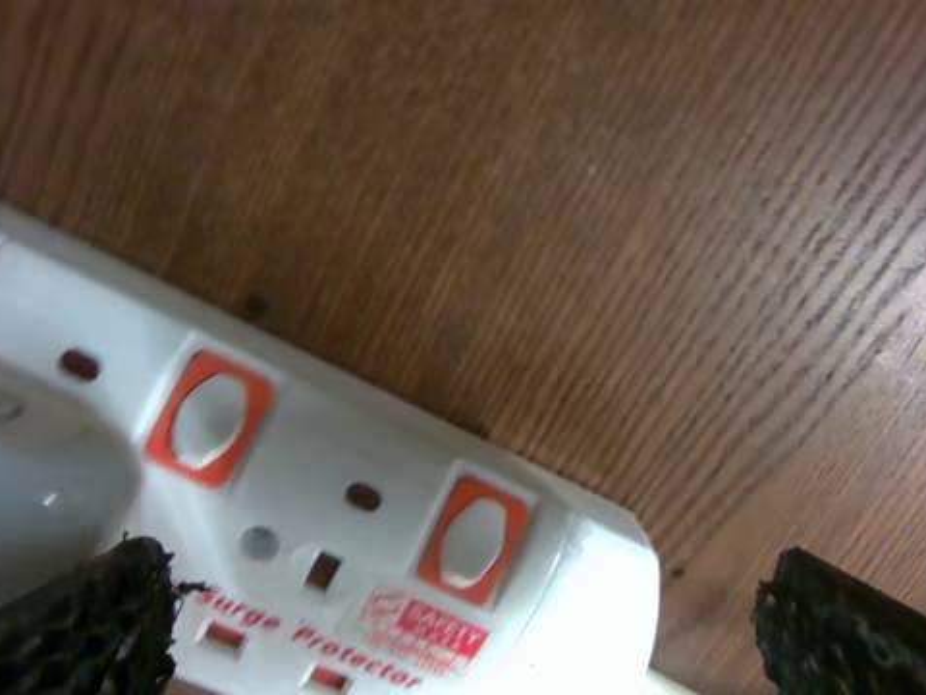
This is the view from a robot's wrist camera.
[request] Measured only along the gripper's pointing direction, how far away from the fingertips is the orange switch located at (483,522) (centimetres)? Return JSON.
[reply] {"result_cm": 2.4}
